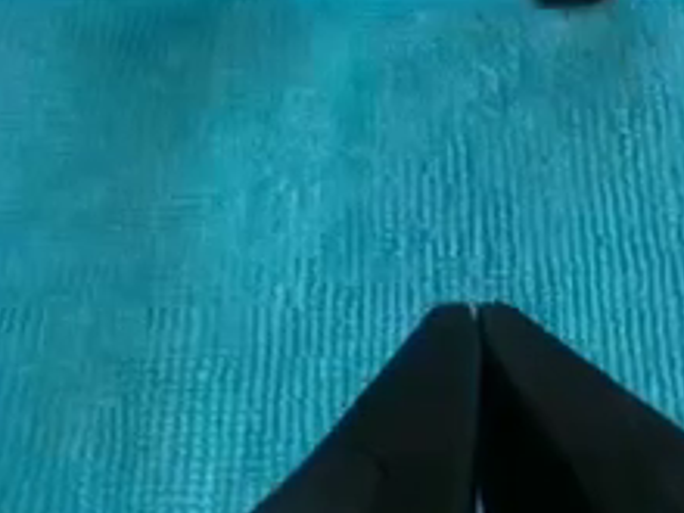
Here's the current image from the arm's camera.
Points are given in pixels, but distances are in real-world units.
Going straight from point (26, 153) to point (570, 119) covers 9 centimetres.
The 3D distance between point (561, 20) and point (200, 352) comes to 9 centimetres.
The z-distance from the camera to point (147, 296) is 16 centimetres.
